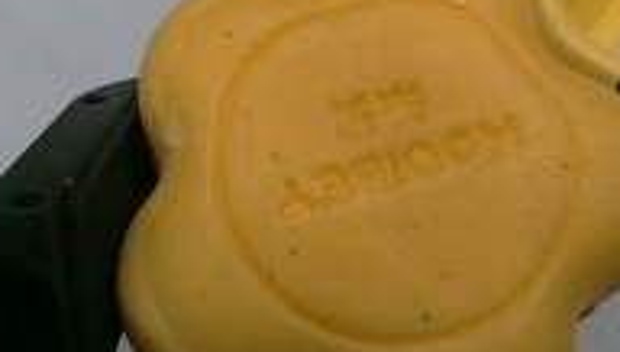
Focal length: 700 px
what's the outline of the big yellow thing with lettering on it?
It has a rounded, lobed outline like a flower.
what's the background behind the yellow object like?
It's a plain, pale grey background.
What's the spatial distance between the orange flower-shaped soap at (382, 211) and the point at (366, 166)?
Roughly 4mm
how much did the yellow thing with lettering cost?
Can't tell from the photo.
From this vantage point, how far off is the orange flower-shaped soap at (382, 211)?
Roughly 65mm
